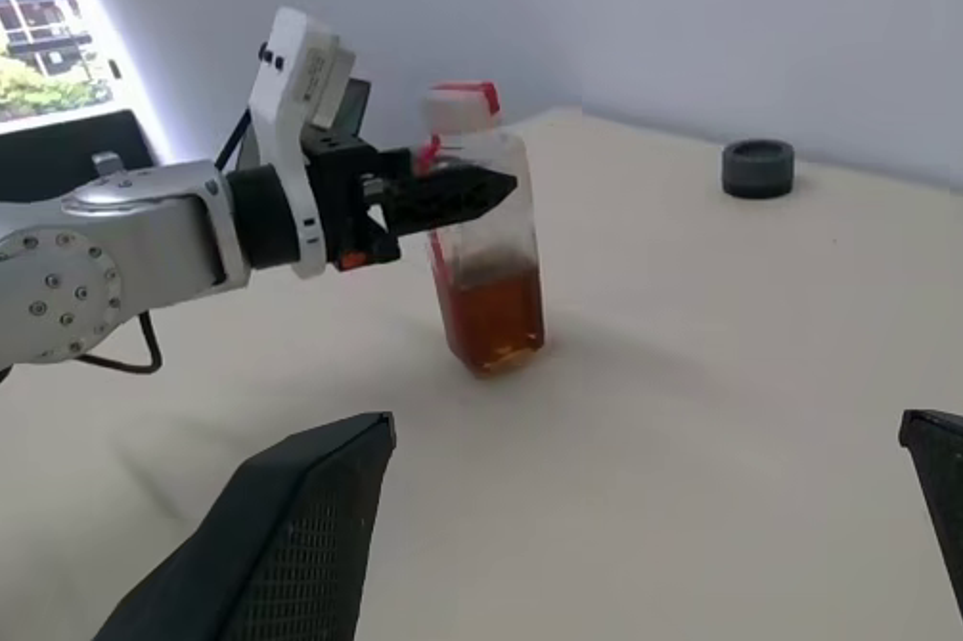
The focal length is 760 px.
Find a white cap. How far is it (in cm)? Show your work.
Position in the image: (456, 108)
Endpoints: (424, 109), (498, 109)
Size in the image = 498 - 424 = 74 px
Actual size: about 3.8 cm
Distance = focal length * actual size / size in the image = 760 * 3.8 / 74 = 39.0 cm
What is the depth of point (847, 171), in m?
0.685
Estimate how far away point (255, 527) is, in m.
0.067
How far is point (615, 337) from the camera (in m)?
0.480
